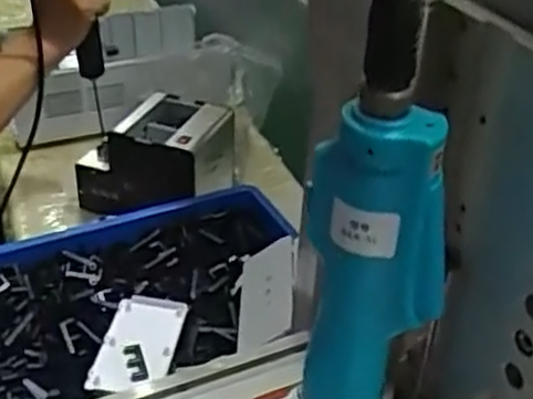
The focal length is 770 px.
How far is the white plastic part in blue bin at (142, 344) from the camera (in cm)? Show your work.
Opposite edges: (150, 297), (118, 392)
Real size ~ 10.6 cm
Size in pixels = sqrt((150 - 118)**2 + (392 - 297)**2) = 100 px
Distance from the camera = focal length * real size / size in pixels = 770 * 10.6 / 100 = 81.6 cm
